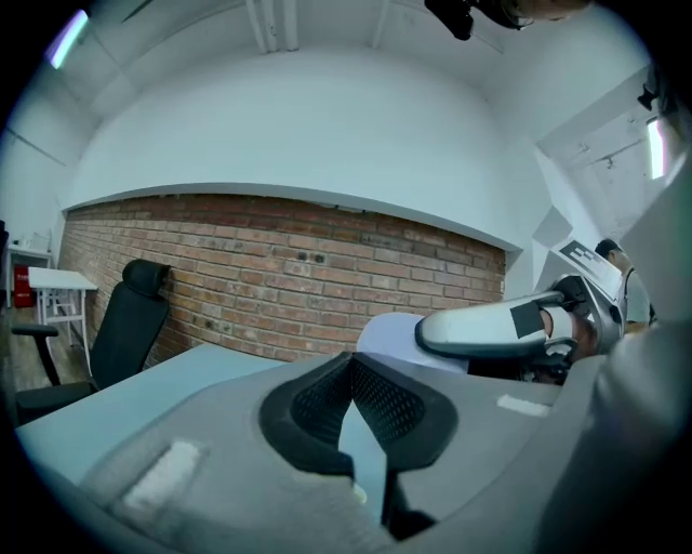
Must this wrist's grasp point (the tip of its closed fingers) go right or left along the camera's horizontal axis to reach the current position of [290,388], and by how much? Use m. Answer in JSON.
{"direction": "left", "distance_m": 0.032}

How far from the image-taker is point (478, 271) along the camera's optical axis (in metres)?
0.740

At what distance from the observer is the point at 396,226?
2.281ft

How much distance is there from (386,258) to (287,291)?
43.3cm

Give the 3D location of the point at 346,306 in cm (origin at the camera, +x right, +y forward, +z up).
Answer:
(-1.4, 64.6, -13.2)

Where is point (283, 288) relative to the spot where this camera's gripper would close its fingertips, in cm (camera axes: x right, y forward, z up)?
(-27.2, 51.1, -0.4)

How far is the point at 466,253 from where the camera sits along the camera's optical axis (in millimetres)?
736

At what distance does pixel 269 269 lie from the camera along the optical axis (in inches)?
24.33

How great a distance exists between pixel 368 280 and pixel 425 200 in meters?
0.394

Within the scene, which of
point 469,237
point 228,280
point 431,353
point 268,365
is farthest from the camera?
point 469,237

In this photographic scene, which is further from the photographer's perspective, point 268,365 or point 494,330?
point 268,365

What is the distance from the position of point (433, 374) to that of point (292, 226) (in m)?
0.684

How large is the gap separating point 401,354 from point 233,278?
72.4cm

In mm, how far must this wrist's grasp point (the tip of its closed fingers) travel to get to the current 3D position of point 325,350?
583

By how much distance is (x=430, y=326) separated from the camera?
90mm

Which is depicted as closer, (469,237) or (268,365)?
(268,365)

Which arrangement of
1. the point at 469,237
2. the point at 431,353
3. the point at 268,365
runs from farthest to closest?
the point at 469,237
the point at 268,365
the point at 431,353

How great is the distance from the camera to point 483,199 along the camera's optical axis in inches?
24.32

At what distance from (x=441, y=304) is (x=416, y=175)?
577 mm

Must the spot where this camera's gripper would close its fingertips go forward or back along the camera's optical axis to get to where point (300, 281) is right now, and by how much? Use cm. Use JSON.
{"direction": "forward", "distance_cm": 52.1}

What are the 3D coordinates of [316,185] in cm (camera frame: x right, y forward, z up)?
(-11.8, 52.3, 31.0)

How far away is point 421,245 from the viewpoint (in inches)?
27.75

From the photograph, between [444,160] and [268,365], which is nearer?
[268,365]

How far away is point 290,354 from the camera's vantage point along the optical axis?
603 mm

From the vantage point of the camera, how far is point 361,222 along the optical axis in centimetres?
67.7

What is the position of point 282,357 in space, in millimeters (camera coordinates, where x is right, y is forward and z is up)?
(-276, 597, -343)

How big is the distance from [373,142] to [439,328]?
2.451 ft
